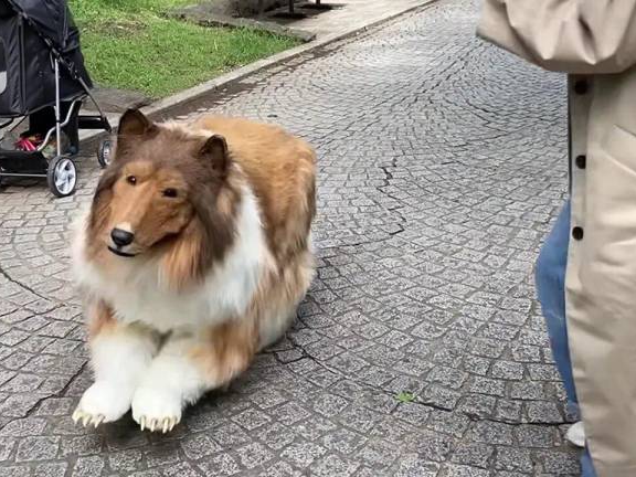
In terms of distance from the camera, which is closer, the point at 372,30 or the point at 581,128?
the point at 581,128

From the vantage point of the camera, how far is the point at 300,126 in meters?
7.68

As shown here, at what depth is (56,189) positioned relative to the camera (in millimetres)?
5750

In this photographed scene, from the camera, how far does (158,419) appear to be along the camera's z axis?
3.02 meters

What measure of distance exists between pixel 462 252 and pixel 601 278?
106 inches

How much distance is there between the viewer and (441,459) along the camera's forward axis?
10.0 feet

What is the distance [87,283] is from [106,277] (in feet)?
0.48

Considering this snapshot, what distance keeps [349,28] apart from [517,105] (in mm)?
5459

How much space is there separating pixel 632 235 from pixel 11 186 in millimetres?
5118

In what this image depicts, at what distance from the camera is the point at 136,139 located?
126 inches

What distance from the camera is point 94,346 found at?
10.8 ft

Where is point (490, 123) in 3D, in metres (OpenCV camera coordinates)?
(1.67, -1.12, 7.70)

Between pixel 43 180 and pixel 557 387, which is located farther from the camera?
pixel 43 180

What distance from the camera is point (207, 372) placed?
128 inches

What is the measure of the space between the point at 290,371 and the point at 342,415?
44 centimetres

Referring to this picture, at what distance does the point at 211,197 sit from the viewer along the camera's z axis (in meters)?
3.10

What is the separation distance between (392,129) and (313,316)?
3.73 meters

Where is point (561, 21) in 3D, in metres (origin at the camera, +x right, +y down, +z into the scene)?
(0.61, -0.55, 1.99)

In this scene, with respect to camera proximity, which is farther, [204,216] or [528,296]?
[528,296]

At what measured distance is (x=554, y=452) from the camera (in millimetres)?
3084

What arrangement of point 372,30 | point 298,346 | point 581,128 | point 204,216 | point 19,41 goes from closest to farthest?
point 581,128 < point 204,216 < point 298,346 < point 19,41 < point 372,30

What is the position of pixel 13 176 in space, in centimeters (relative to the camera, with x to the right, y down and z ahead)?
(-224, -46, 597)

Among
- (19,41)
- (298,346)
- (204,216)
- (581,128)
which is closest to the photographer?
(581,128)
